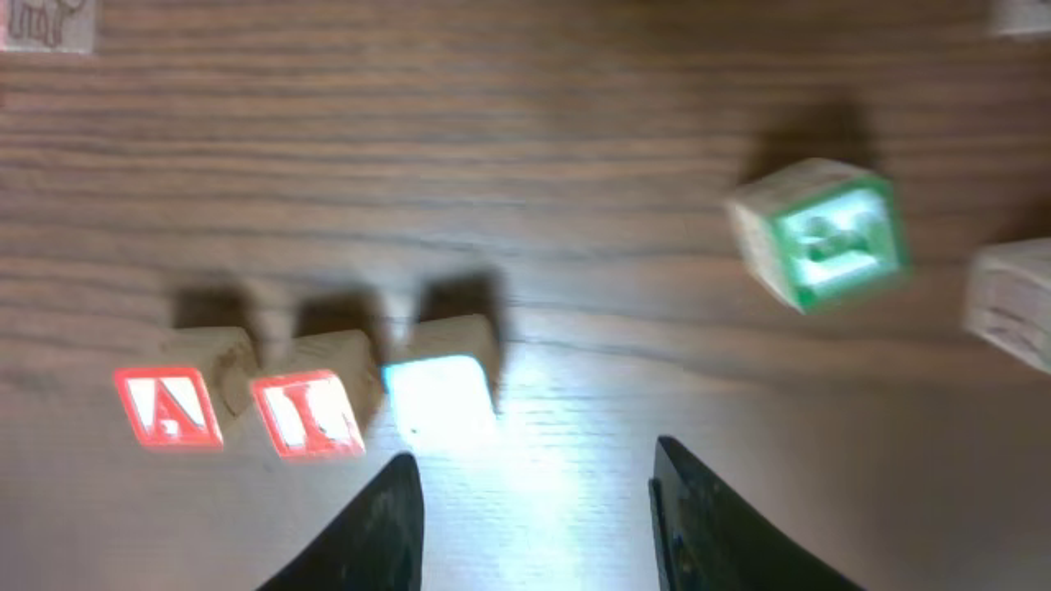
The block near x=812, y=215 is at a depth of 0.139 meters.
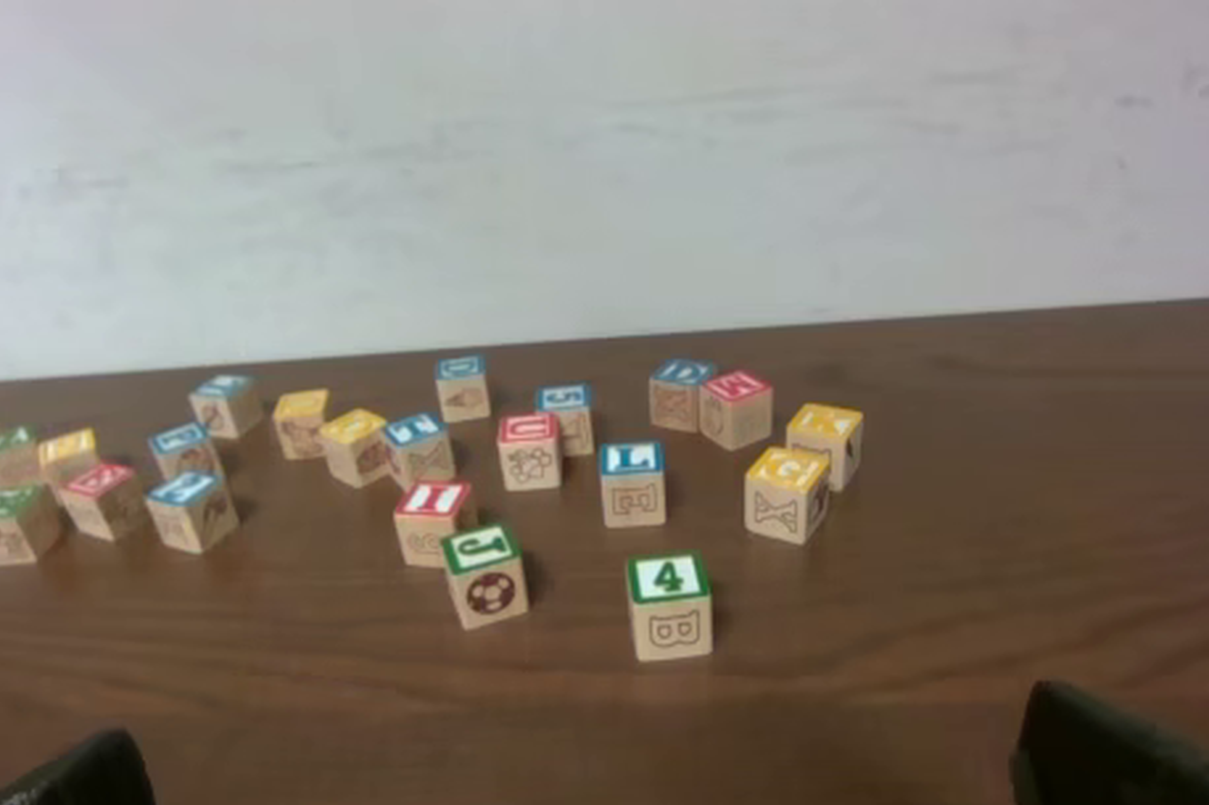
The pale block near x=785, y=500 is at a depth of 0.385 meters.
